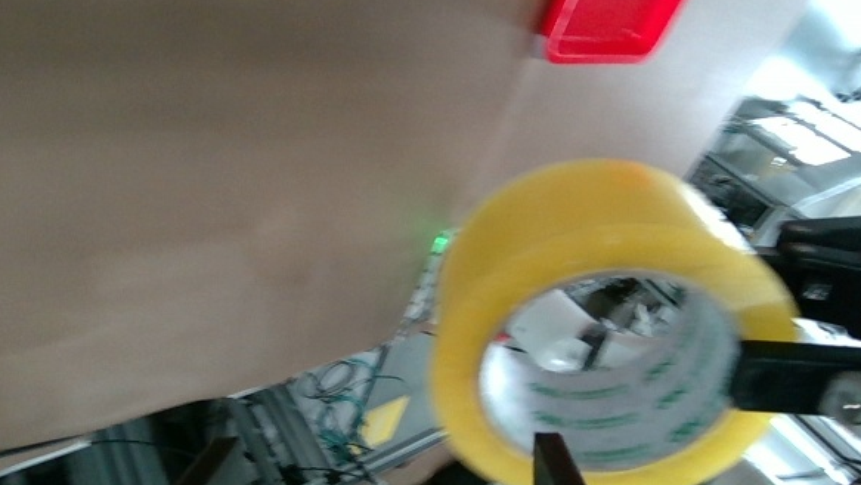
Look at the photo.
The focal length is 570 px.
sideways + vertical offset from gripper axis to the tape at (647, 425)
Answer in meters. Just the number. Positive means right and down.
[0.117, 0.039]
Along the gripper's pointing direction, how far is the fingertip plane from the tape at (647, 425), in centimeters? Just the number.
10.9
